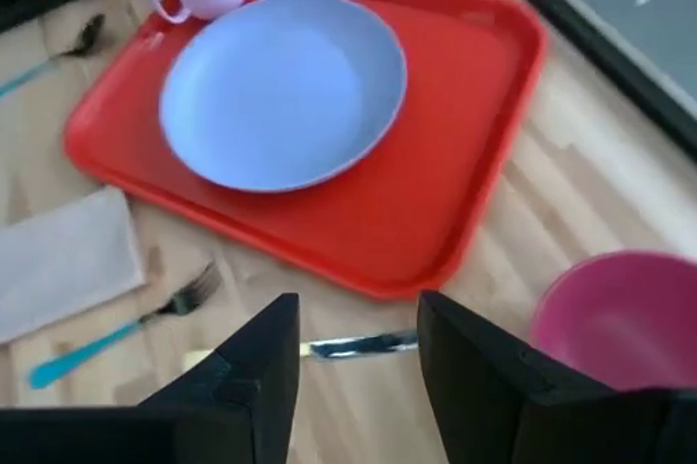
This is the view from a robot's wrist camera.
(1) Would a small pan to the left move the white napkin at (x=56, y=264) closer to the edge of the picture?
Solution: No.
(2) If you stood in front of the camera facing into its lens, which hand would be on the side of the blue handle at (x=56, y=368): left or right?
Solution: Right.
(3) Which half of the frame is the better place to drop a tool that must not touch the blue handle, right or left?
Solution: Right.
